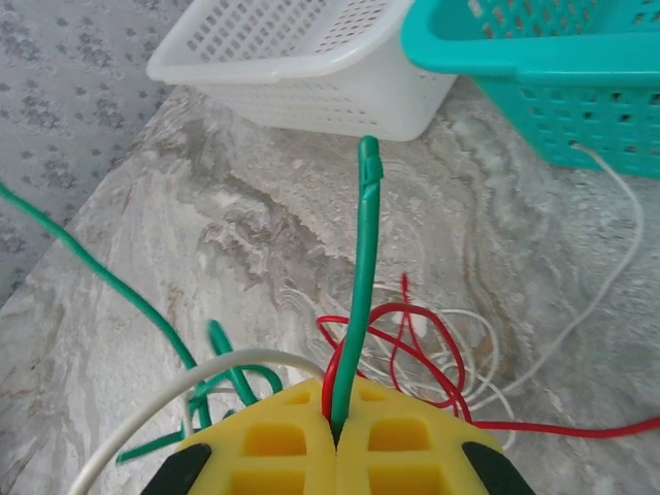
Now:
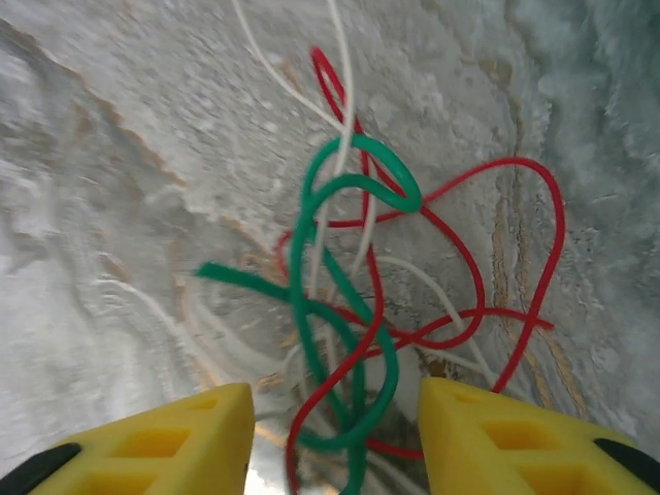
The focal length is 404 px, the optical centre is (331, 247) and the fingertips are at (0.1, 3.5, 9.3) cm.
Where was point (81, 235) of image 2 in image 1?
[278, 271]
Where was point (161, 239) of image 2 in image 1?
[313, 268]
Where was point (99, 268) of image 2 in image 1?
[283, 284]
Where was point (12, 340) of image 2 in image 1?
[242, 319]
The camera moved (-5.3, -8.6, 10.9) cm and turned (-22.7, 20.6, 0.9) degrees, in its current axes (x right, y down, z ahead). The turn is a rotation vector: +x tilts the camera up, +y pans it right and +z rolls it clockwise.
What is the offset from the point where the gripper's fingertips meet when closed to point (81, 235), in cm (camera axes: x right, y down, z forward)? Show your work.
Same point in image 1: (278, 271)
Lens distortion: small
With the camera's turn undone = (278, 271) rotated by (22.7, -20.6, -0.9) degrees = (104, 98)
Shift in y = 98 - 235 = -137 px
Pixels from centre = 98 - 247 = -149 px
Depth = (focal length * move down - pixels from centre * move ahead) / shift = (404 * (-8.6) - (-149) * 10.9) / (-137) = (-3474.4 - (-1624.1)) / (-137) = -1850.3 / (-137) = 13.5 cm
Right of the camera = (x - centre x) * depth / focal length = (81 - 331) * 13.5 / 404 = -8.4 cm
Down from the camera = (y - centre y) * depth / focal length = (235 - 247) * 13.5 / 404 = -0.4 cm
From the fingertips = (right, down, depth) - fingertips = (-8.4, -0.4, 13.5) - (0.1, 3.5, 9.3) = (-8.5, -3.9, 4.2) cm
If I closed now, would that point be between the fingertips? no
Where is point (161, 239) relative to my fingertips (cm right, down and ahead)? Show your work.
Same point in image 1: (313, 268)
Lens distortion: small
With the camera's turn undone = (313, 268) rotated by (22.7, -20.6, -0.9) degrees = (149, 96)
Shift in y = 96 - 239 = -143 px
Pixels from centre = 96 - 247 = -151 px
Depth = (focal length * move down - pixels from centre * move ahead) / shift = (404 * (-8.6) - (-151) * 10.9) / (-143) = (-3474.4 - (-1645.9)) / (-143) = -1828.5 / (-143) = 12.8 cm
Right of the camera = (x - centre x) * depth / focal length = (161 - 331) * 12.8 / 404 = -5.4 cm
Down from the camera = (y - centre y) * depth / focal length = (239 - 247) * 12.8 / 404 = -0.3 cm
From the fingertips = (right, down, depth) - fingertips = (-5.4, -0.3, 12.8) - (0.1, 3.5, 9.3) = (-5.5, -3.8, 3.5) cm
If I closed now, would that point be between the fingertips? no
